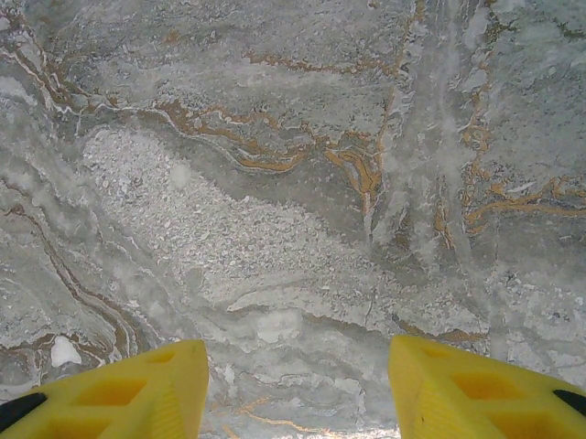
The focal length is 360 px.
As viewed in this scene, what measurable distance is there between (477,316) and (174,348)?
12.8 cm

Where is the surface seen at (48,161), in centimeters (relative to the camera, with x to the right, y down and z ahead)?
(-14.5, -3.5, 20.9)

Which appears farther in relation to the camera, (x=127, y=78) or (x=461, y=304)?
(x=127, y=78)

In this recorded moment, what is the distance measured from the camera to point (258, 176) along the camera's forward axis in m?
0.18

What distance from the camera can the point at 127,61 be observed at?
19.6cm

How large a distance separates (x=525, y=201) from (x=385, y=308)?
0.07 m

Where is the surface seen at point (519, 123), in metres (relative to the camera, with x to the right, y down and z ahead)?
(0.094, -0.041, 0.148)

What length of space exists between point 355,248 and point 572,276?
0.09 metres

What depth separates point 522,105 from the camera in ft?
0.48

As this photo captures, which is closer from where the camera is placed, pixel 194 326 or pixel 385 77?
pixel 385 77

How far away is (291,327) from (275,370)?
0.02 m

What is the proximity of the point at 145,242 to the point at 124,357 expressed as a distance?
0.07 meters

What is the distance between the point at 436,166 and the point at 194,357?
12.6 centimetres

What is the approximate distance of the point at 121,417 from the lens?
5.6 centimetres

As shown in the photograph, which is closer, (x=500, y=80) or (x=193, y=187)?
(x=500, y=80)

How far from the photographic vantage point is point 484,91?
0.15 m

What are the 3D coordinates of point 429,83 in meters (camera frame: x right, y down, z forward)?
(0.060, -0.060, 0.157)

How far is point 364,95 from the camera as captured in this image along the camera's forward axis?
16.4 centimetres

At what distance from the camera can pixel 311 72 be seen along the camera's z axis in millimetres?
170

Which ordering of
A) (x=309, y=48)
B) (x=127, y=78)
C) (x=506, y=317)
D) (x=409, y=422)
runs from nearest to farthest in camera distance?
(x=409, y=422) < (x=506, y=317) < (x=309, y=48) < (x=127, y=78)

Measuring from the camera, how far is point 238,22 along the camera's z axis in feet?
0.59

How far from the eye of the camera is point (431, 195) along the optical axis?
0.16 meters

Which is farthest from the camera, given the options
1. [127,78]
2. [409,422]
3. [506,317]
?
[127,78]
